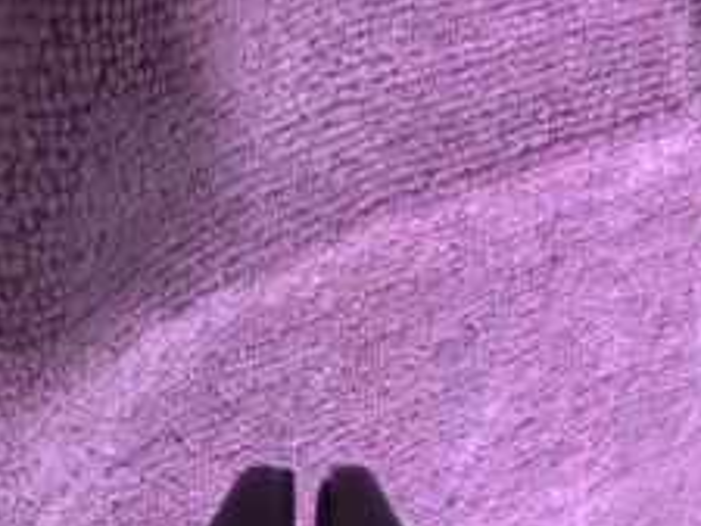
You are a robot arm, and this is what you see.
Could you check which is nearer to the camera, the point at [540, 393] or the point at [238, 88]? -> point at [238, 88]
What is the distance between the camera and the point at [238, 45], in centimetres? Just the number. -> 11.1
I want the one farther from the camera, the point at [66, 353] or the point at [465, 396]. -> point at [465, 396]
